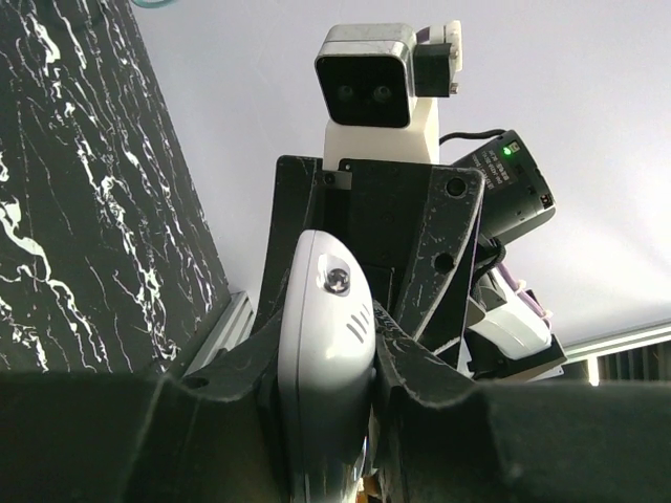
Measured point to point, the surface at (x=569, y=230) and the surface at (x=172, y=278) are 71 cm apart.
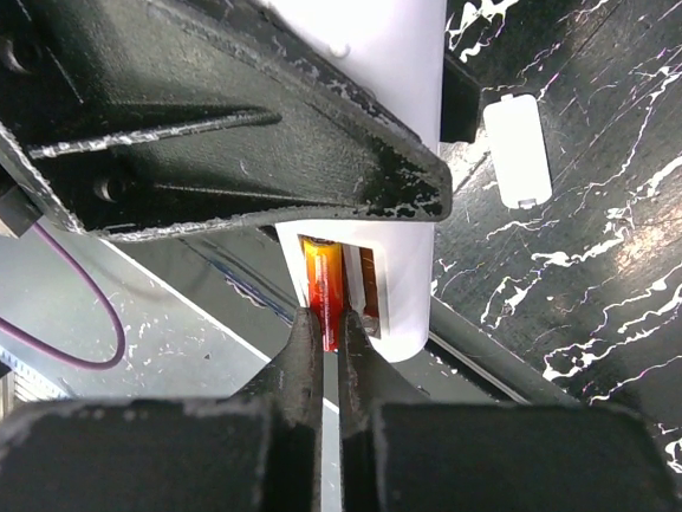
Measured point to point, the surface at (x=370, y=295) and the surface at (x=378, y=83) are 7 cm apart.
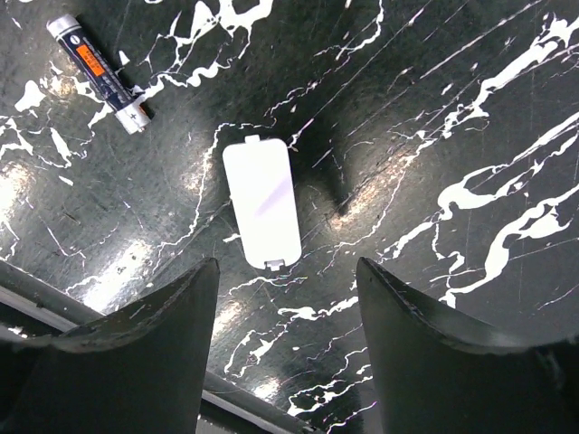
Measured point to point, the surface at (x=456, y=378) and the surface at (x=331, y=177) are 11 cm apart.
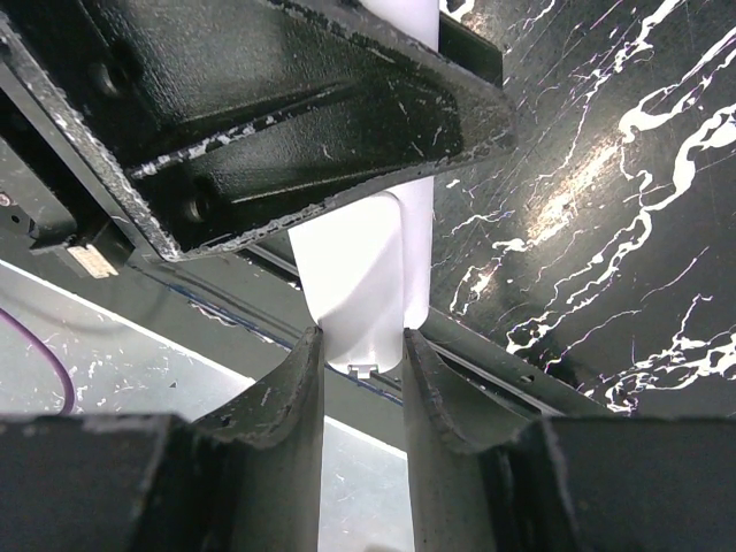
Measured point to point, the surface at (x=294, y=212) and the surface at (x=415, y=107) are 3 cm apart.
